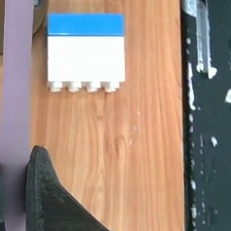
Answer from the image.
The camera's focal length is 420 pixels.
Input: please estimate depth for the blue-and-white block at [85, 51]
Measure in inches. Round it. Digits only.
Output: 14
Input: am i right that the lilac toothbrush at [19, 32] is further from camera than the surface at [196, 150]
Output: no
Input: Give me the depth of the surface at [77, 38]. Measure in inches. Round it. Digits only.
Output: 14
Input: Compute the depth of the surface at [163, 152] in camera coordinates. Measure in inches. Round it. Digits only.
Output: 15
